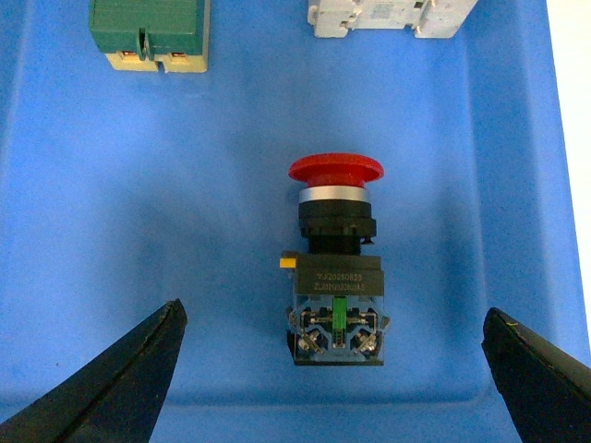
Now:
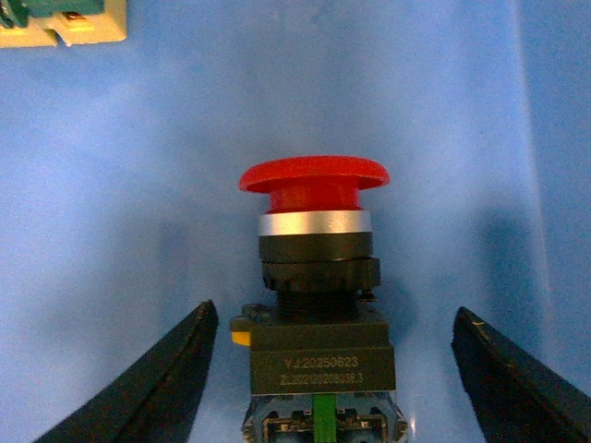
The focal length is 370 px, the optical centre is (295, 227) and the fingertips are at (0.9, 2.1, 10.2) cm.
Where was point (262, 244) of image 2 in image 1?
[302, 207]
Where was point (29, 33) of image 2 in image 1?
[143, 62]
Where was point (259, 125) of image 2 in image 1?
[292, 136]
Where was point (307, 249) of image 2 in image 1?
[332, 208]
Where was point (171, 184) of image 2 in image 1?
[230, 171]
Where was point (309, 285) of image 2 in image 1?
[333, 231]
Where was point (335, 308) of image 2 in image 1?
[348, 247]
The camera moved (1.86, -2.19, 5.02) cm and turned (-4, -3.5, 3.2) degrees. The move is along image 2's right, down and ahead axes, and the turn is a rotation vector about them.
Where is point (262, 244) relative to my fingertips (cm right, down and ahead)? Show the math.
Match in image 1: (302, 207)
Lens distortion: small
With the camera's turn undone = (302, 207) rotated by (4, 3.5, -3.2) degrees = (323, 180)
Shift in y = 180 − 244 = -64 px
Pixels from centre = 180 − 227 = -47 px
Depth = (focal length × move down − pixels from centre × move ahead) / shift = (370 × (-2.19) − (-47) × 5.02) / (-64) = (-810.3 − (-235.94)) / (-64) = -574.36 / (-64) = 9.0 cm
Right of the camera = (x − centre x) × depth / focal length = (262 − 295) × 9.0 / 370 = -0.8 cm
Down from the camera = (y − centre y) × depth / focal length = (244 − 227) × 9.0 / 370 = 0.4 cm
From the fingertips = (right, down, depth) − fingertips = (-0.8, 0.4, 9.0) − (0.9, 2.1, 10.2) = (-1.7, -1.7, -1.2) cm
Between the fingers? no
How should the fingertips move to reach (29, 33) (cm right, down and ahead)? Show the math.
Match in image 1: (143, 62)
Lens distortion: small
With the camera's turn undone = (143, 62) rotated by (4, 3.5, -3.2) degrees = (155, 43)
Shift in x = 155 − 29 = 126 px
Pixels from centre = 155 − 295 = -140 px
Depth = (focal length × move right − pixels from centre × move ahead) / shift = (370 × 1.86 − (-140) × 5.02) / 126 = (688.2 − (-702.8)) / 126 = 1391 / 126 = 11.0 cm
Right of the camera = (x − centre x) × depth / focal length = (29 − 295) × 11.0 / 370 = -7.9 cm
Down from the camera = (y − centre y) × depth / focal length = (33 − 227) × 11.0 / 370 = -5.8 cm
From the fingertips = (right, down, depth) − fingertips = (-7.9, -5.8, 11.0) − (0.9, 2.1, 10.2) = (-8.8, -7.9, 0.8) cm
Between the fingers? no
